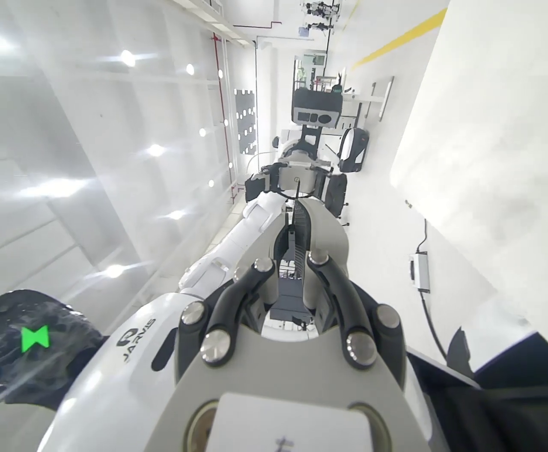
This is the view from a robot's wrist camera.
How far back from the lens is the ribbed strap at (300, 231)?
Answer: Approx. 11.5 centimeters
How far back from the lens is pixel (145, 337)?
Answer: Approx. 34.6 centimeters
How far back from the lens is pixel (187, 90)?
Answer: Approx. 567.1 centimeters
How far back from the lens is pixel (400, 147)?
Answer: Approx. 60.8 centimeters
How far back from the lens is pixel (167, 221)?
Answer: Approx. 531.3 centimeters
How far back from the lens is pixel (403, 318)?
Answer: Approx. 159.6 centimeters
